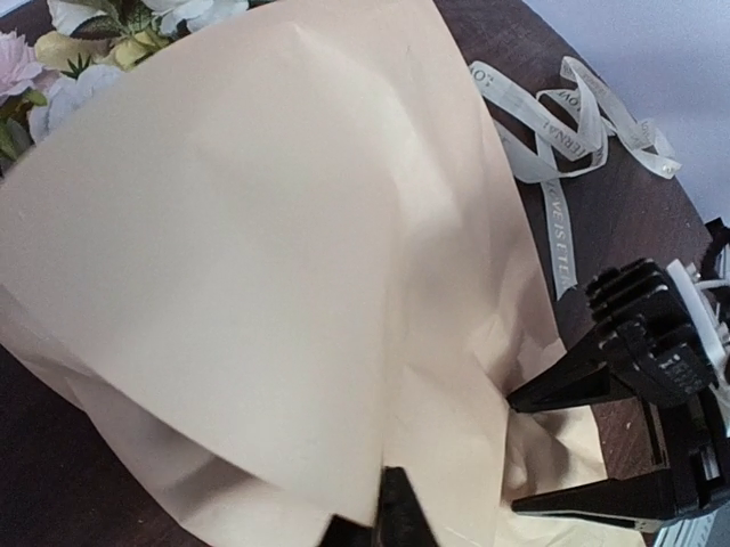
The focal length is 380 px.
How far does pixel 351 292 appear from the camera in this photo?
10.6cm

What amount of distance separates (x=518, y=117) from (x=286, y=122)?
0.824 ft

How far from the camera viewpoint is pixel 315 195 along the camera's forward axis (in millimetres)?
101

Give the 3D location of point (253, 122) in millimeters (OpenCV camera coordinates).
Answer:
(-31, -41, 89)

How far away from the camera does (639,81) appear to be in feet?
1.35

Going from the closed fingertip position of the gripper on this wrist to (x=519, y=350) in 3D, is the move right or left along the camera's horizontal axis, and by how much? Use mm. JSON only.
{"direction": "right", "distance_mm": 78}

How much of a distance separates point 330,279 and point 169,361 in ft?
0.15

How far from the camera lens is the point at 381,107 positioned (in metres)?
0.12

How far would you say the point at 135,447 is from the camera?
0.413ft

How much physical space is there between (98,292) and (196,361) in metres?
0.03

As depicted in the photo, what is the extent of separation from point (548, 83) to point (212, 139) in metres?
0.38

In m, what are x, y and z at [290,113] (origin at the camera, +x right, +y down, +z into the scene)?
(-0.023, -0.047, 0.095)

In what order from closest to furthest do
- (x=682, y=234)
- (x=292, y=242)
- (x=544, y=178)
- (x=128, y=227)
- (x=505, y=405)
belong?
(x=128, y=227) → (x=292, y=242) → (x=505, y=405) → (x=544, y=178) → (x=682, y=234)

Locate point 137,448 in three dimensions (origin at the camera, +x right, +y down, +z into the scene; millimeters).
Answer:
(-96, 66, 126)

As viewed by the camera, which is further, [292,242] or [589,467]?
[589,467]

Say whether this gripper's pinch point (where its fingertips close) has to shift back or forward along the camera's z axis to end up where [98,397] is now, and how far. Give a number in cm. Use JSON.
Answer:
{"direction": "forward", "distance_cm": 3.3}

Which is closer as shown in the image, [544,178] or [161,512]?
[161,512]

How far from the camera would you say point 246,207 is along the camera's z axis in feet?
0.29

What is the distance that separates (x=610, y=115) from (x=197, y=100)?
455 mm

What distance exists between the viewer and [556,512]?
5.38 inches

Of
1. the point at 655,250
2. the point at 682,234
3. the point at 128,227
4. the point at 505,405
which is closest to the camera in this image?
the point at 128,227

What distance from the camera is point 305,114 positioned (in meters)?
0.10

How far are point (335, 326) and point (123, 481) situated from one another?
130mm

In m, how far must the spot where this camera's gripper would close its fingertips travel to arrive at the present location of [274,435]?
0.03

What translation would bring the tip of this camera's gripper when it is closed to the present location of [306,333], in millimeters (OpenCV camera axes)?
(-18, -41, 2)

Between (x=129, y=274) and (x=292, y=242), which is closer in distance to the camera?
(x=129, y=274)

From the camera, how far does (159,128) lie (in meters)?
0.07
